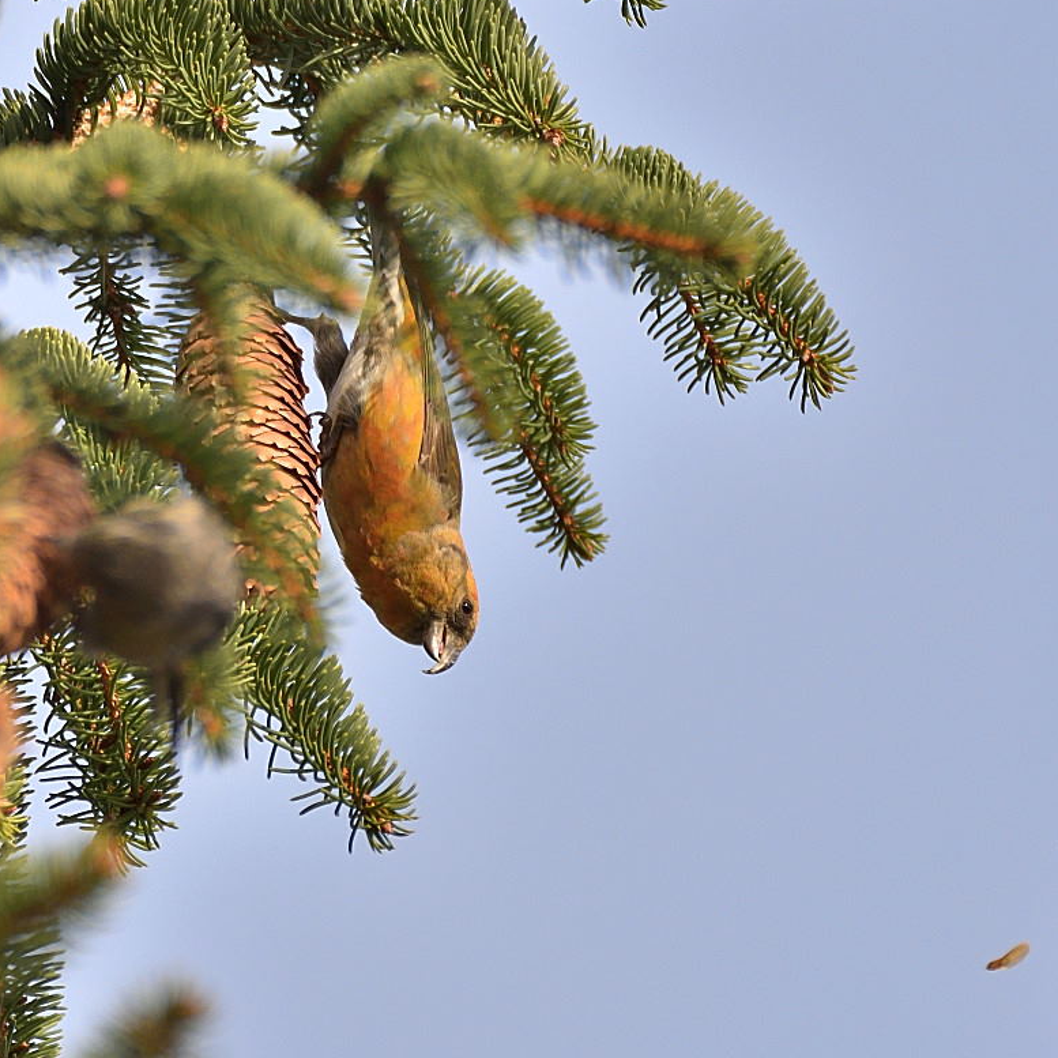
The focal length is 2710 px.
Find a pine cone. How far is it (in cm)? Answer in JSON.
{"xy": [264, 425], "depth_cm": 80.5}
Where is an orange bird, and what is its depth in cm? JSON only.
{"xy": [395, 469], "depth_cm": 103.6}
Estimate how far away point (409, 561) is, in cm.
106.2
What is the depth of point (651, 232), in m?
0.571
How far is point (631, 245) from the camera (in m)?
0.575
